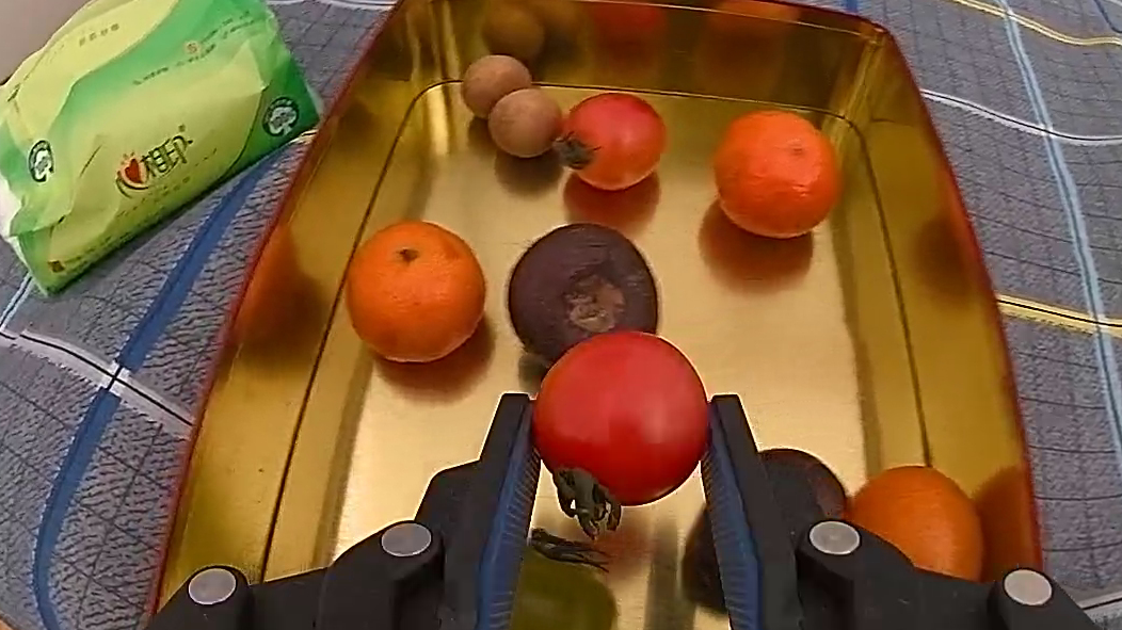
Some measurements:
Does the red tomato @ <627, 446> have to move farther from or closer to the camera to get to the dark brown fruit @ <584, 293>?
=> Farther
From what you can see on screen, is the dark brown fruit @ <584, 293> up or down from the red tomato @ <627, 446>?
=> Up
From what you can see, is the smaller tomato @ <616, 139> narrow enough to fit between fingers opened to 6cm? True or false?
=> True
